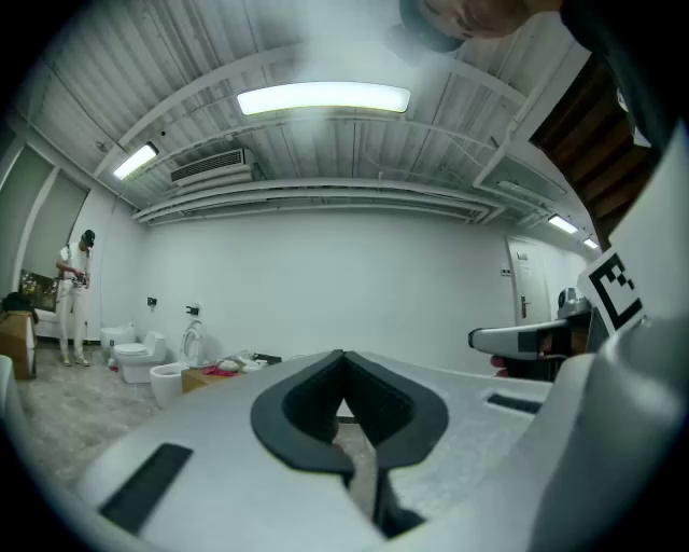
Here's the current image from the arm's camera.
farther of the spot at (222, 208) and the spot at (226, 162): The spot at (222, 208).
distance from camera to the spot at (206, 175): 1.55 meters.
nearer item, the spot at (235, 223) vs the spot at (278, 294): The spot at (278, 294).
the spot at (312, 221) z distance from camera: 2.12 meters.
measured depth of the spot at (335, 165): 1.83 meters.
